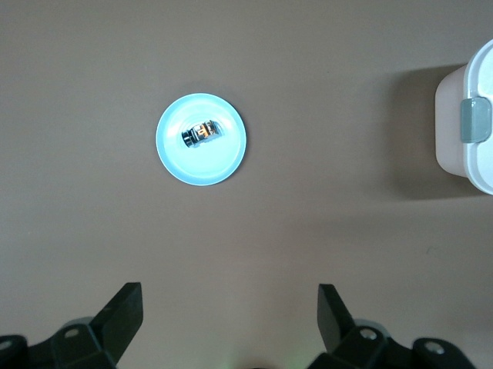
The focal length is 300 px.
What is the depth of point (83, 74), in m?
0.618
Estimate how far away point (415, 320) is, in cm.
64.2
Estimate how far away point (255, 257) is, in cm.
64.8
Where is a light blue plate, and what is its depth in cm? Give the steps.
Pixel: (204, 164)
Endpoints: (201, 93), (201, 185)
Size in pixels = 185 - 93 = 92 px
Actual size ≈ 18.5 cm
Distance from the camera = focal length * actual size / size in pixels = 300 * 18.5 / 92 = 60.3 cm
